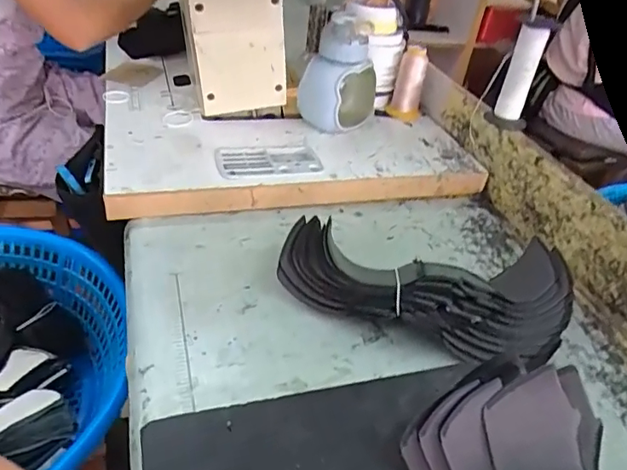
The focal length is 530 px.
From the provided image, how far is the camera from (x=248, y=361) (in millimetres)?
505

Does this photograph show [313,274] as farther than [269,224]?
No

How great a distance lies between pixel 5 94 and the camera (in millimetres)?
1095

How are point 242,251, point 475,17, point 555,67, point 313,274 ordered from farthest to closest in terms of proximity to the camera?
point 475,17 > point 555,67 > point 242,251 > point 313,274

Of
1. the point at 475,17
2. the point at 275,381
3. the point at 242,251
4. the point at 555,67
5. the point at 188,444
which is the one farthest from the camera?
the point at 475,17

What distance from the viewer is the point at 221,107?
869 mm

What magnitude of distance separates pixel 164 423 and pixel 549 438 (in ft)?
0.945

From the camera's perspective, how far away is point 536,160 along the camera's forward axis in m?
0.712

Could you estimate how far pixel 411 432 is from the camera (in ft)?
1.291

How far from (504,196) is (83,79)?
98.5cm

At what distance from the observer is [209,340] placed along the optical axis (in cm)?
52.2

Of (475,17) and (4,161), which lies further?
(475,17)

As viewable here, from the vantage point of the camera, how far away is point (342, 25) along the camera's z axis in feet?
2.624

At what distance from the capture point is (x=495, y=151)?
0.796m

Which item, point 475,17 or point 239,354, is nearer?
point 239,354

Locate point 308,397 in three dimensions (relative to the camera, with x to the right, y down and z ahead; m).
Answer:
(-0.004, 0.137, 0.445)

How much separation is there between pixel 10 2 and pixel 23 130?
0.801 ft

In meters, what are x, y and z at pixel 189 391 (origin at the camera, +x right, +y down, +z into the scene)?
(-0.110, 0.139, 0.468)

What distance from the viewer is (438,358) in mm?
528

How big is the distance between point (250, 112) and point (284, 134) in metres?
0.074

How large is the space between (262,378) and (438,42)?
2.226m

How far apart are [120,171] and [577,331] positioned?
1.997ft

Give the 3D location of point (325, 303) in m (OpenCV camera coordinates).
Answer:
(0.013, 0.072, 0.552)
